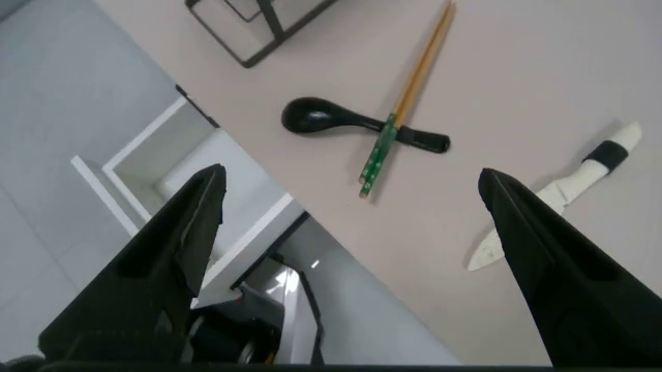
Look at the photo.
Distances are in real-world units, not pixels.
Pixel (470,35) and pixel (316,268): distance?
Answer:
85.0 cm
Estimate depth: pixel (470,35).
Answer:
41.9 cm
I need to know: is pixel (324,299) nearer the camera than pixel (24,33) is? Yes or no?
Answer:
Yes
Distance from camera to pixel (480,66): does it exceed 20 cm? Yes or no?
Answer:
Yes
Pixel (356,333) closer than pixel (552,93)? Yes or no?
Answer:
No
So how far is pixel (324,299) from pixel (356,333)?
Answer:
14.3 cm
